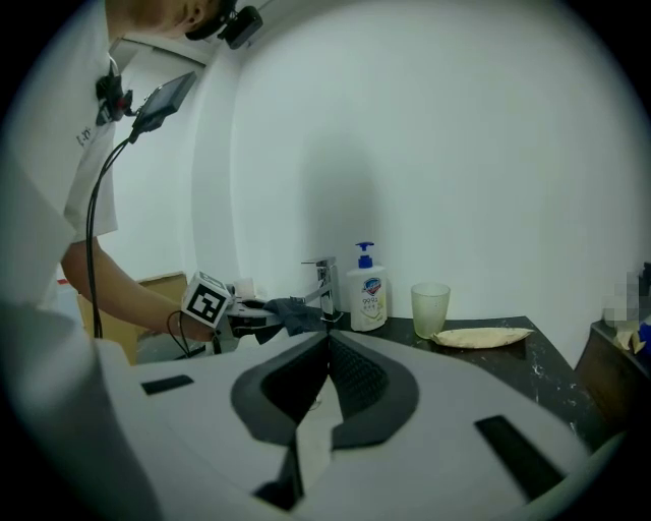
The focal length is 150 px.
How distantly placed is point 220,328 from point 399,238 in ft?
1.430

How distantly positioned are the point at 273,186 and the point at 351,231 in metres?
0.356

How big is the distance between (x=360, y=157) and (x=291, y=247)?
0.364 m

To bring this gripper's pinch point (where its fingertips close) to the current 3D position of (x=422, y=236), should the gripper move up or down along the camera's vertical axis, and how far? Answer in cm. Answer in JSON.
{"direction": "up", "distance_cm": 10.4}

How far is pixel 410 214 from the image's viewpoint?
1.140 feet

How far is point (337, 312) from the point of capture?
42.3 centimetres

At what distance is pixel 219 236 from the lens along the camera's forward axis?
2.071ft

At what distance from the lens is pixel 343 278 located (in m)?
0.460

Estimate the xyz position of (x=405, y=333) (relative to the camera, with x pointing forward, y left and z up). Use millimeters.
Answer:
(314, -180, -176)

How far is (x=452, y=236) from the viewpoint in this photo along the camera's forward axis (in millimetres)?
307

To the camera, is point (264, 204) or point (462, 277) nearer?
point (462, 277)

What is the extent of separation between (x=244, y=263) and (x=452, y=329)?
2.654ft

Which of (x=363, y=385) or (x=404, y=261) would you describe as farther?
(x=404, y=261)

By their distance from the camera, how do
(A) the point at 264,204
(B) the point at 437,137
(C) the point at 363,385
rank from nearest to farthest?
(C) the point at 363,385
(B) the point at 437,137
(A) the point at 264,204

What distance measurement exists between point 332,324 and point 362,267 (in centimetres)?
18.5

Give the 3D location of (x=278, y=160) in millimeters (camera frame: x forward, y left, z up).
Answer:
(511, 189, 369)

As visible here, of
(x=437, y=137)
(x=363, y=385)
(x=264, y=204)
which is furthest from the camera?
(x=264, y=204)

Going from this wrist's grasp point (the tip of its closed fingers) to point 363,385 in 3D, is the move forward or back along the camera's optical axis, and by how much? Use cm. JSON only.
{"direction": "back", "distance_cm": 4.2}

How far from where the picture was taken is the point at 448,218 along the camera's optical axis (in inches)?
12.02

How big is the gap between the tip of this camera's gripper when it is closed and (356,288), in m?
0.238

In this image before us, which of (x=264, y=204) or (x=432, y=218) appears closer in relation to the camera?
(x=432, y=218)

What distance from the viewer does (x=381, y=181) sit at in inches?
14.44

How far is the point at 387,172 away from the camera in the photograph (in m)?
0.356

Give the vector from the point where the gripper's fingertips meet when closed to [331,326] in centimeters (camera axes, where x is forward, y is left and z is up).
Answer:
(29.3, -1.5, -13.5)

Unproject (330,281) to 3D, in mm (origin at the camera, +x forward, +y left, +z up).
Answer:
(389, -5, -61)

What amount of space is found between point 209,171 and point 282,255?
57.4 cm

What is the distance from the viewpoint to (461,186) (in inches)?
10.86
